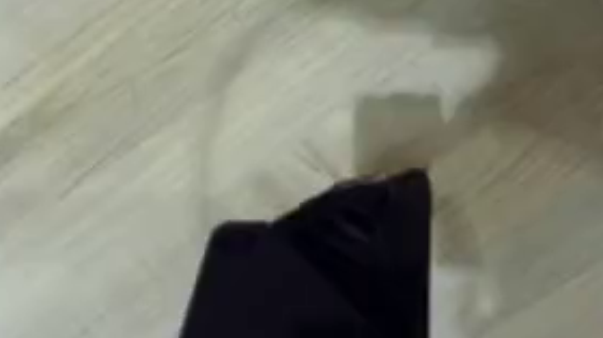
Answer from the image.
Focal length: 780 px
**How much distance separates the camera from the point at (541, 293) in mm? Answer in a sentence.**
Its depth is about 394 millimeters.

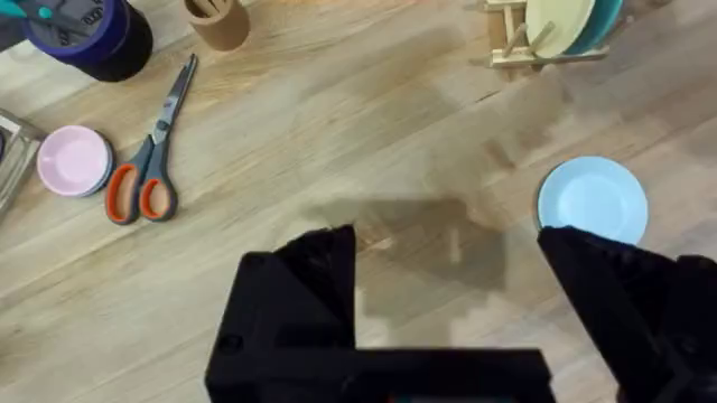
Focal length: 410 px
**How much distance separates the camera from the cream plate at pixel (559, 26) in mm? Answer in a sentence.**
Its depth is about 392 millimeters.

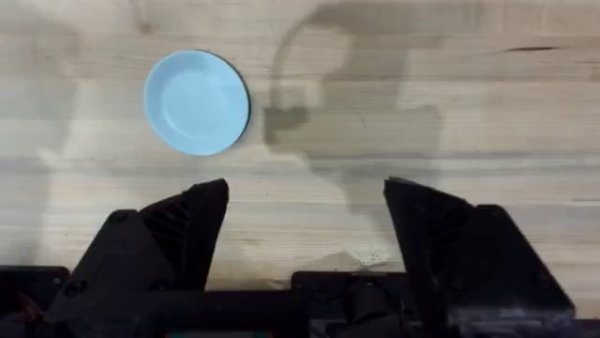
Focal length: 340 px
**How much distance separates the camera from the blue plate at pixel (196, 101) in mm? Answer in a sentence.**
Its depth is about 378 millimeters.

